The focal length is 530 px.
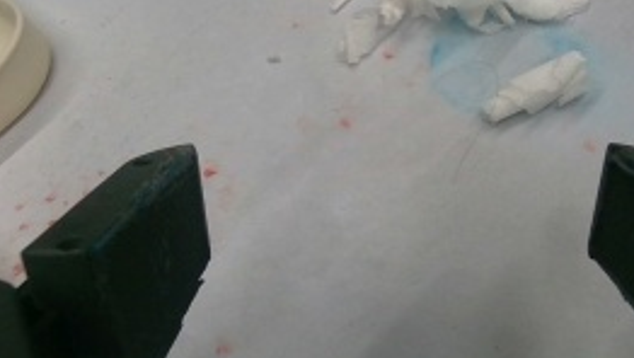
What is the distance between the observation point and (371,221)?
0.466 ft

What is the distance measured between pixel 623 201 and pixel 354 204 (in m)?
0.075

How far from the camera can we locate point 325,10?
19.6cm

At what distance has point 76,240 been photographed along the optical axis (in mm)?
75

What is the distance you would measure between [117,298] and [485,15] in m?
0.143

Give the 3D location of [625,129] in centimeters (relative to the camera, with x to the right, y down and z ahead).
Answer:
(8.2, -1.3, 13.2)

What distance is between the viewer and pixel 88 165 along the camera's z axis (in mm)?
190

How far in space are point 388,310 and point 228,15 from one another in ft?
0.453

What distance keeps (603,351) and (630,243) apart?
3.6 cm

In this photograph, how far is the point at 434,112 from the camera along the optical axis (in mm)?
155

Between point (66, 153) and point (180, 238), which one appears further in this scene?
point (66, 153)

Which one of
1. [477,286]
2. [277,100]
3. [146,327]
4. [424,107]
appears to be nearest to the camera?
[146,327]

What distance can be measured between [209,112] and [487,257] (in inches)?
4.22

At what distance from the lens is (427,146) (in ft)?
0.491

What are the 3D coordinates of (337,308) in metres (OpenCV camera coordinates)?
(0.005, 0.033, 0.131)

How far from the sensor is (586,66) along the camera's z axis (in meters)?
0.147

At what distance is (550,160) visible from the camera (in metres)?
0.134

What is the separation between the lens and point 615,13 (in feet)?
0.505

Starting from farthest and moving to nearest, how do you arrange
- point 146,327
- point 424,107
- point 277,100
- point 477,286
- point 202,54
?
1. point 202,54
2. point 277,100
3. point 424,107
4. point 477,286
5. point 146,327

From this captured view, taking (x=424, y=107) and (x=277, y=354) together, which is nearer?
(x=277, y=354)

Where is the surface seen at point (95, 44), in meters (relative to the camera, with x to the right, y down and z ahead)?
(-0.090, -0.055, 0.230)

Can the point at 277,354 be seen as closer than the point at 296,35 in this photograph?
Yes

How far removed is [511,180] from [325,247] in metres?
0.053
